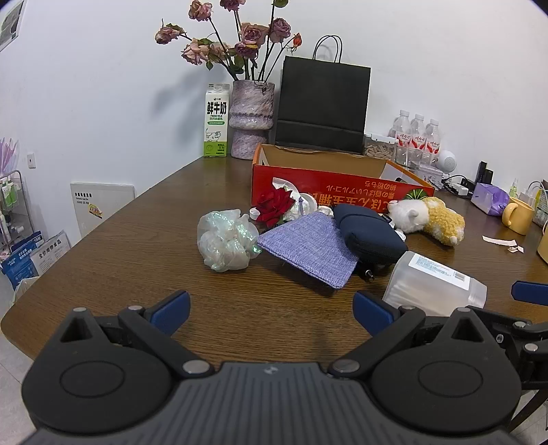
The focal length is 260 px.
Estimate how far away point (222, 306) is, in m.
0.22
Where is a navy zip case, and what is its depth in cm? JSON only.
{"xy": [368, 234], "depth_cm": 25.1}
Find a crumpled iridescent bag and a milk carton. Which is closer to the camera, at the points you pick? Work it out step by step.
Crumpled iridescent bag: pixel (225, 240), depth ≈ 24.1 cm
Milk carton: pixel (215, 122), depth ≈ 73.1 cm
Compare the depths: 24.1 < 73.1
Closer to the camera: crumpled iridescent bag
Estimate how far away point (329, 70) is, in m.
0.62
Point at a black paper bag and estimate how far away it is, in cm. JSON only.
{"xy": [322, 104], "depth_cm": 67.1}
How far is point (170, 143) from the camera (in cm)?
87.5
